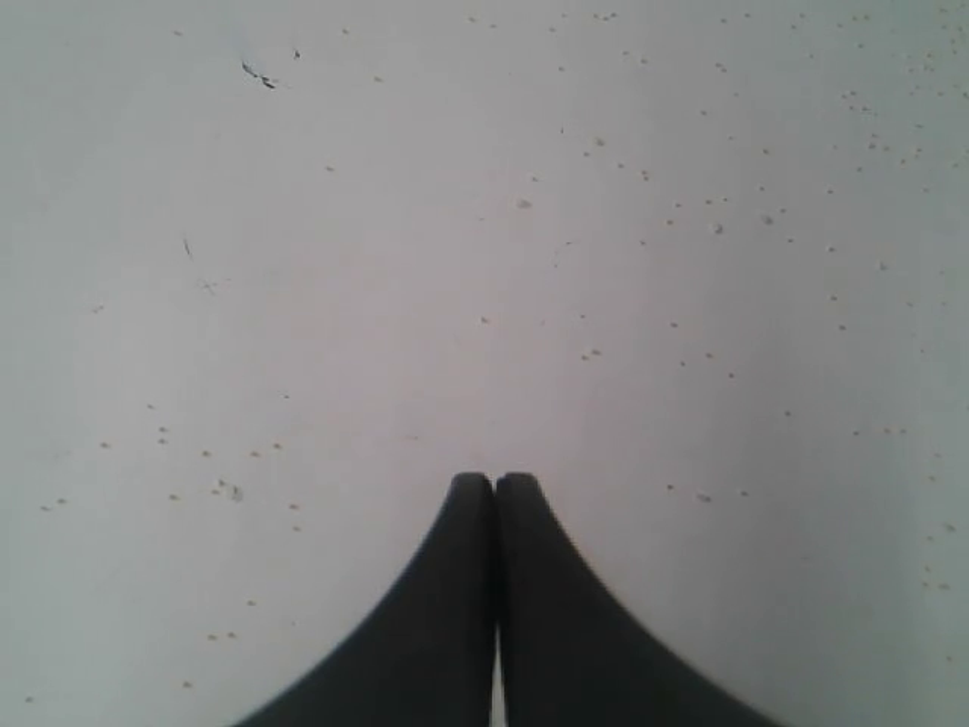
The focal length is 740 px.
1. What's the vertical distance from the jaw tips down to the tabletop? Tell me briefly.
The fingertips are 14 centimeters off the tabletop.
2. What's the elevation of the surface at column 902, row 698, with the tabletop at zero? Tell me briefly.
Measured up from the tabletop, the surface at column 902, row 698 is at 0 centimeters.
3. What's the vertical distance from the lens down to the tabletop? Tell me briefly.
The lens's height over the tabletop is 26 centimeters.
